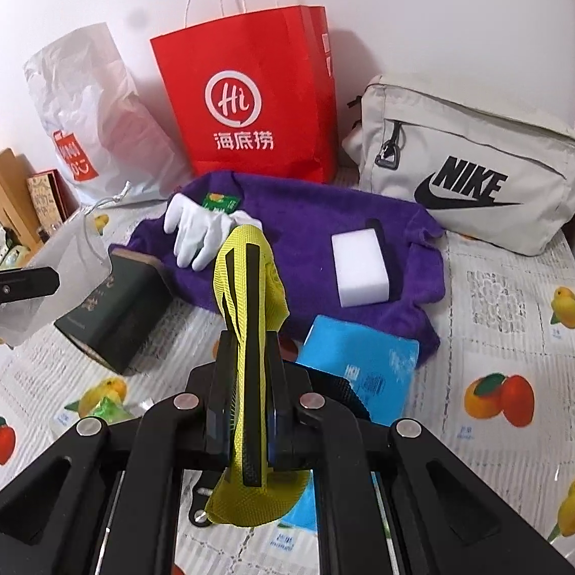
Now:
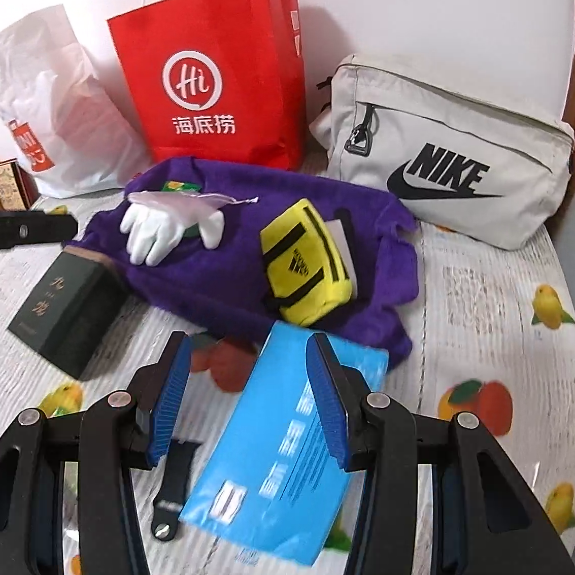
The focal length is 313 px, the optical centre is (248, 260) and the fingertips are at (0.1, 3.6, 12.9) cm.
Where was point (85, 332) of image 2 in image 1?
[131, 329]
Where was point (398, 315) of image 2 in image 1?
[426, 314]
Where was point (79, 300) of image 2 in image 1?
[128, 299]
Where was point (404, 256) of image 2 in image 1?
[432, 260]
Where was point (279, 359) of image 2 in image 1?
[320, 352]
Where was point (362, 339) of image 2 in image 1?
[395, 331]
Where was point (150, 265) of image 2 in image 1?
[196, 268]
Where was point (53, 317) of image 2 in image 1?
[100, 314]
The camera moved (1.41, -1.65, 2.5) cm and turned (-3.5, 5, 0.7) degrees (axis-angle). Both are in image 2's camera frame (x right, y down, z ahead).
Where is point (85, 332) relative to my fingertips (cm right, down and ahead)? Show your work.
Same point in image 1: (131, 329)
Lens distortion: too large to triangulate
Depth ≈ 26.7 cm
Right of the camera ≈ -15.7 cm
Down from the camera ≈ 6.9 cm
Offset = (right, down, depth) - fingertips = (-15.7, 6.9, 26.7) - (0.1, 3.6, 12.9) = (-15.8, 3.3, 13.8) cm
Would the fingertips close on that exact spot? no
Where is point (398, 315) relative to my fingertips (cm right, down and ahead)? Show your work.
Same point in image 1: (426, 314)
Lens distortion: noticeable, but triangulation still works here
Corrected for the turn = (426, 314) rotated by (3.5, -5, -0.7) degrees = (391, 291)
Shift in y = 291 - 315 = -24 px
Pixels from centre = 291 - 260 = 31 px
Depth = (focal length · move down - pixels from centre · move ahead) / shift = (313 · (-1.65) - 31 · 2.5) / (-24) = (-516.45 - 77.5) / (-24) = -593.95 / (-24) = 24.7 cm
Right of the camera ≈ 13.0 cm
Down from the camera ≈ 4.8 cm
Offset = (right, down, depth) - fingertips = (13.0, 4.8, 24.7) - (0.1, 3.6, 12.9) = (12.9, 1.2, 11.8) cm
Would the fingertips close on that exact spot? no
